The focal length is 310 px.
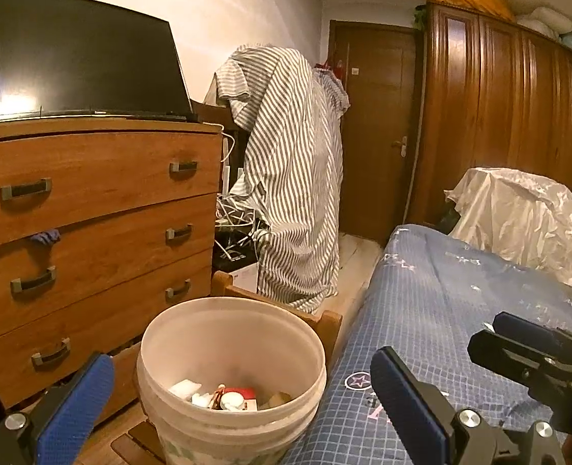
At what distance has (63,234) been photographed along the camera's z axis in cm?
47.9

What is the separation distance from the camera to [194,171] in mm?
796

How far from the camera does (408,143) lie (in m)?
2.445

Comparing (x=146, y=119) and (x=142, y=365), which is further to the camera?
(x=146, y=119)

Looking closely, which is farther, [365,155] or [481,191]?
[365,155]

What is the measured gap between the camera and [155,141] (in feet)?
2.111

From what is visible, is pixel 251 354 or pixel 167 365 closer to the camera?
pixel 167 365

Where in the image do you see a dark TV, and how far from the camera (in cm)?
(63, 65), 57.3 cm

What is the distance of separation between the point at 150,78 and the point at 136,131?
1.380 feet

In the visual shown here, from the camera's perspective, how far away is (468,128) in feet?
5.976

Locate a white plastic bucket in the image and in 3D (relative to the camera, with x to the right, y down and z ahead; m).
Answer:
(184, 435), at (-0.097, 0.203, 0.255)

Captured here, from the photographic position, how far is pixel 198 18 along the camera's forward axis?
113.9 cm

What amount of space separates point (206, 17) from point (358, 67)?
1671mm

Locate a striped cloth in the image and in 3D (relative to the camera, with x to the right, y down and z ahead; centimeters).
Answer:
(292, 197), at (2.9, -15.7, 138.7)

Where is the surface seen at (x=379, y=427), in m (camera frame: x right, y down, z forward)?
(0.106, 0.199, 0.274)

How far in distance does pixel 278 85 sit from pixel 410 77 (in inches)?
62.34

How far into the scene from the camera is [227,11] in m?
1.300

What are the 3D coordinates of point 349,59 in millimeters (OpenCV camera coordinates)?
(607, -1546, 2463)

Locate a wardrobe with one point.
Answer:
[520,135]

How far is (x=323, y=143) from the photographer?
1.701m

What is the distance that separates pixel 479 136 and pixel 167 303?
2146 millimetres
